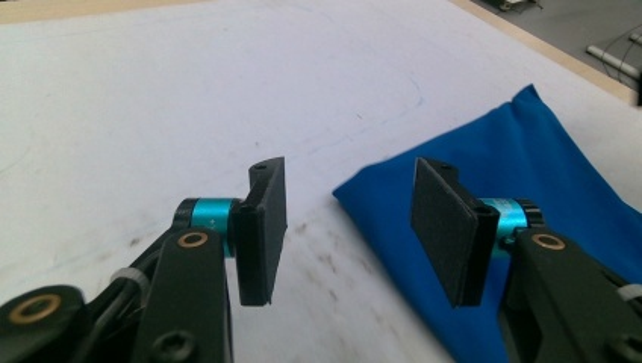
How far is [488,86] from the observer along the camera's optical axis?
0.954ft

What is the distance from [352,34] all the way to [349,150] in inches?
6.23

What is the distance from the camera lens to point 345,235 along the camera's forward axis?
0.167m

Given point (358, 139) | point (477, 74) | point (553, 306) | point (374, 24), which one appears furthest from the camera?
point (374, 24)

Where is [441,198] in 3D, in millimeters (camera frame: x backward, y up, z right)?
(-91, -5, 33)

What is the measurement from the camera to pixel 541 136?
0.789ft

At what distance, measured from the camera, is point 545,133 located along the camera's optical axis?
24.3cm

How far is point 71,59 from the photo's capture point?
0.709 feet

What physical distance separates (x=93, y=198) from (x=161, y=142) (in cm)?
4.6

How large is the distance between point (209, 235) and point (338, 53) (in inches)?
9.66

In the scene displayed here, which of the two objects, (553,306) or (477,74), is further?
(477,74)

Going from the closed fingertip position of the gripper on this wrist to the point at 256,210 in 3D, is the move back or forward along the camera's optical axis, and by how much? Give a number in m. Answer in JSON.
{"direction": "back", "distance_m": 0.036}

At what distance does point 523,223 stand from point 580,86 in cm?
34.0

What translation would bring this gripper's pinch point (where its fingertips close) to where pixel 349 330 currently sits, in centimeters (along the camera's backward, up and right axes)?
(-2.4, -5.5, 0.2)

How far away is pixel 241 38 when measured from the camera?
0.884 ft

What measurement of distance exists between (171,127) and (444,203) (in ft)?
0.536

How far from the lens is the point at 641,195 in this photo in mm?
230

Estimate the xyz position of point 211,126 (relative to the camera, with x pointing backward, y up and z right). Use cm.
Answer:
(-19.9, 3.4, -6.7)

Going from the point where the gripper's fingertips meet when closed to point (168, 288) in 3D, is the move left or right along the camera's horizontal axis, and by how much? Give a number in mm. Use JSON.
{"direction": "left", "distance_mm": 36}

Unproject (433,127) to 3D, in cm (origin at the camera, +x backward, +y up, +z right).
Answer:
(-23.8, 3.9, 8.1)

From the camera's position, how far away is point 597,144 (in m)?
0.263

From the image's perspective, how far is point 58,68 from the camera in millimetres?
208

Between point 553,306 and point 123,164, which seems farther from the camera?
point 123,164

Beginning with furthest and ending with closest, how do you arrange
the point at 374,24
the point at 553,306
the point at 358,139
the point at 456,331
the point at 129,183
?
1. the point at 374,24
2. the point at 358,139
3. the point at 129,183
4. the point at 456,331
5. the point at 553,306

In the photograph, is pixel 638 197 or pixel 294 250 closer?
pixel 294 250

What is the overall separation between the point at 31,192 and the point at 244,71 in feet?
0.481

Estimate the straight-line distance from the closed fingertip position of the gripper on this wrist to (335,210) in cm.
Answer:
6.2
